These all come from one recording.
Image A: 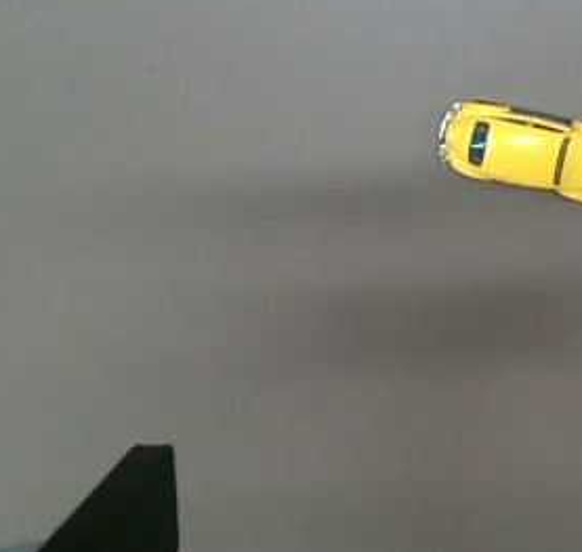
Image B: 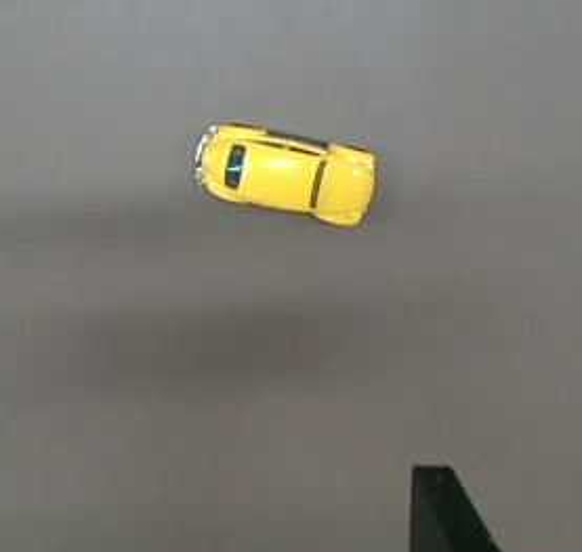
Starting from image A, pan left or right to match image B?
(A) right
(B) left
(A)
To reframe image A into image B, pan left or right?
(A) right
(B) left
(A)
